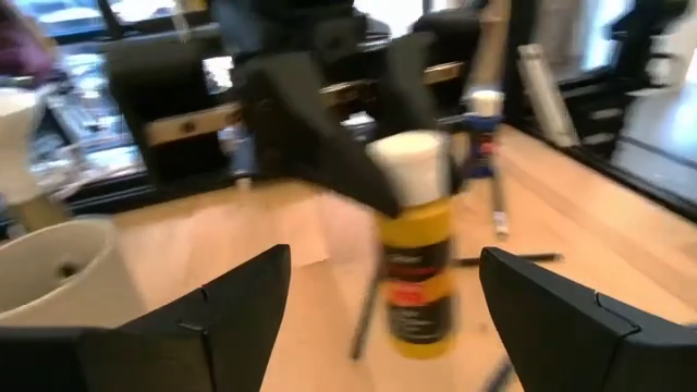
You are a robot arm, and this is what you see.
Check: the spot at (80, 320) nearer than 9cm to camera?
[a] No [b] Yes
a
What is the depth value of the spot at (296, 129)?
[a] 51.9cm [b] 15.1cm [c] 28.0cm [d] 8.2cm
b
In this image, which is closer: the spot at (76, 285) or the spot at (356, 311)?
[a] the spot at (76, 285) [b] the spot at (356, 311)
a
